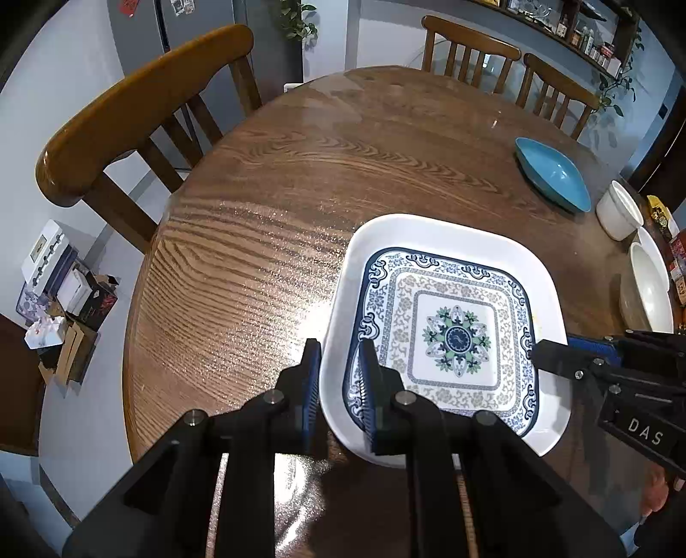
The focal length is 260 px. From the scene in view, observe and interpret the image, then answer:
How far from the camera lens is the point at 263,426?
64mm

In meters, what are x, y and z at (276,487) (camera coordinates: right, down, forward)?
(-0.038, 0.118, 0.114)

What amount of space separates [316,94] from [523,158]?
0.978ft

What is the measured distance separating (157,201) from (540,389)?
1.607 metres

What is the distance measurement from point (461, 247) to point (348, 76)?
39.5 cm

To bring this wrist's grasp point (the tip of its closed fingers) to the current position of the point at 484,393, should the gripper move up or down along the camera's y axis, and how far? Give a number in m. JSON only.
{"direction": "down", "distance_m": 0.029}

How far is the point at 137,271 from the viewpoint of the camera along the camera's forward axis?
0.963 m

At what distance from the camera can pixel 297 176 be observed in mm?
225

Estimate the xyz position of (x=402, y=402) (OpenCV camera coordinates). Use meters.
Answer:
(0.018, 0.037, 0.074)

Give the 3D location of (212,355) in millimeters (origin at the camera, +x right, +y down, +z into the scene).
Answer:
(-84, 47, 150)

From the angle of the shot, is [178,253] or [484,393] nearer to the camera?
[484,393]

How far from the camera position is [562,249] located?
0.665 feet

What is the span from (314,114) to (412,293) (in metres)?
0.265

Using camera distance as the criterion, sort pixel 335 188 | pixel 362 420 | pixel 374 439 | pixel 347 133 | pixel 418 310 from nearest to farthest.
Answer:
pixel 374 439
pixel 362 420
pixel 418 310
pixel 335 188
pixel 347 133

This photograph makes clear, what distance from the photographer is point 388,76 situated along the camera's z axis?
0.374m

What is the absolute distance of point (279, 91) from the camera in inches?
37.12

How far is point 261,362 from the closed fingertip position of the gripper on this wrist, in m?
0.055

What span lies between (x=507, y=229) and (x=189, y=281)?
0.894 feet

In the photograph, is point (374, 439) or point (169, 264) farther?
point (169, 264)

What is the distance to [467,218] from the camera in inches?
8.24

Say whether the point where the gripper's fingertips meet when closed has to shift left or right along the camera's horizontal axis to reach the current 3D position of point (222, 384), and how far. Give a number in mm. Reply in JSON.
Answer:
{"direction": "left", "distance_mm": 74}

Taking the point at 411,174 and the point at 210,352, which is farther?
the point at 411,174

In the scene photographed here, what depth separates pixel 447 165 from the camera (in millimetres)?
244

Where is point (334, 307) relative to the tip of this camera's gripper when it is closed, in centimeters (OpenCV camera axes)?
(-0.4, -2.1, 0.7)

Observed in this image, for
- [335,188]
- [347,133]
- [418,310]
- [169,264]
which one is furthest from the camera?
[347,133]

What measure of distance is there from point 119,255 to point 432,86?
58.45 inches

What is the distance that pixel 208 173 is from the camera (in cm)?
22.9
